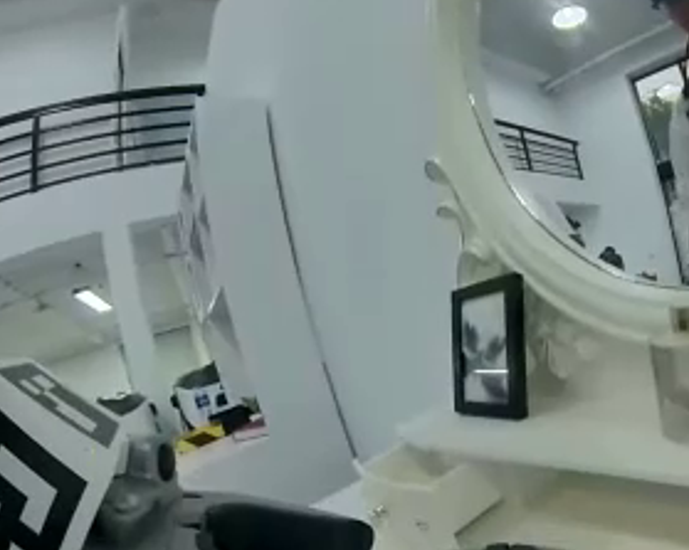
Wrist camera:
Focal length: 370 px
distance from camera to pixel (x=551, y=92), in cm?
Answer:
37.5 centimetres
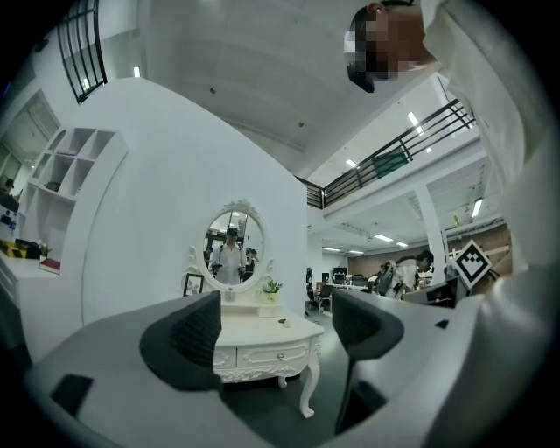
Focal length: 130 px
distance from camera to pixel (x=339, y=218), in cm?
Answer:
340.8 centimetres
